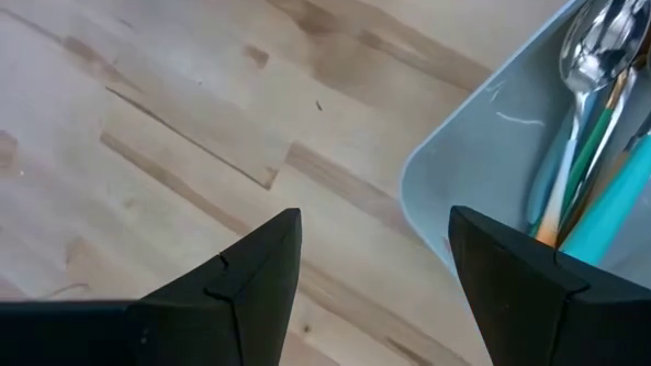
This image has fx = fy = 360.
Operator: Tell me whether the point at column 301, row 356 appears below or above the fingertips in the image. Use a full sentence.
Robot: In the image, the point at column 301, row 356 is below the fingertips.
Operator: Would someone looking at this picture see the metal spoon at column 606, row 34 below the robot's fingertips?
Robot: No.
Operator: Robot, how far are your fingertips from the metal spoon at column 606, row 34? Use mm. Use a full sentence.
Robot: Measured at the fingertips, my distance to the metal spoon at column 606, row 34 is 154 mm.
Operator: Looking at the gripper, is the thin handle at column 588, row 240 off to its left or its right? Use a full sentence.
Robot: To bring the tool in line with the thin handle at column 588, row 240, nudge it right.
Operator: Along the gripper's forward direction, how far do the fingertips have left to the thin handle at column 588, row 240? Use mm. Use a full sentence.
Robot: Looking down the gripper's axis, the fingertips are behind the thin handle at column 588, row 240 by 62 mm.
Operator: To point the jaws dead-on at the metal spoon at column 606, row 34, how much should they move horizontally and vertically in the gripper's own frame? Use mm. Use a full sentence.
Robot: It's 114 mm right and 55 mm up in the gripper's frame.
